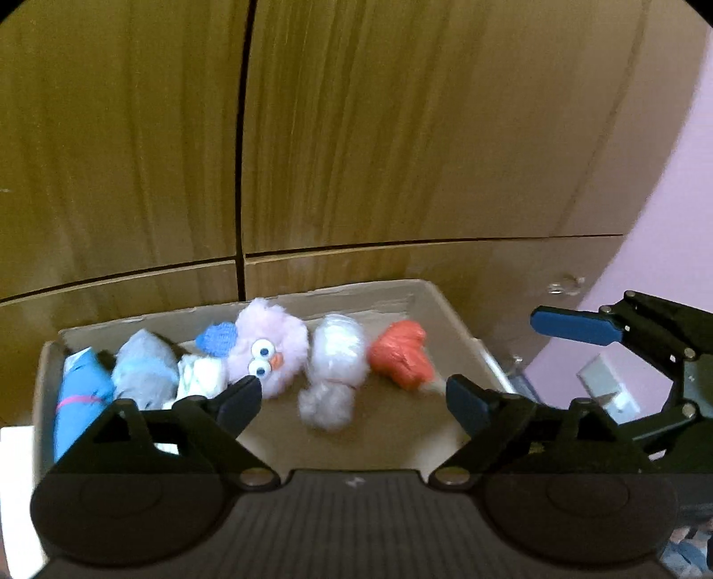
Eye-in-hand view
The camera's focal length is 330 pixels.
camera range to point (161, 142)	15.8 cm
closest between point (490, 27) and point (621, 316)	point (621, 316)
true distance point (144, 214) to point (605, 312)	29.0 cm
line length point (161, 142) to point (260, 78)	7.1 cm
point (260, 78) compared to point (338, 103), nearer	point (260, 78)
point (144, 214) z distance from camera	18.7 cm
